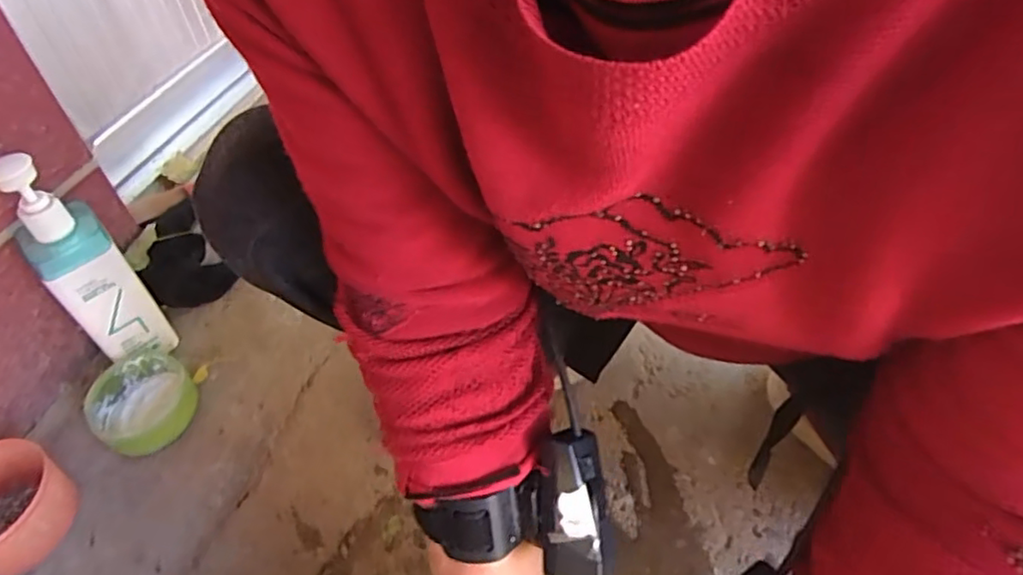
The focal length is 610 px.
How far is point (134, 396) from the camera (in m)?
0.637
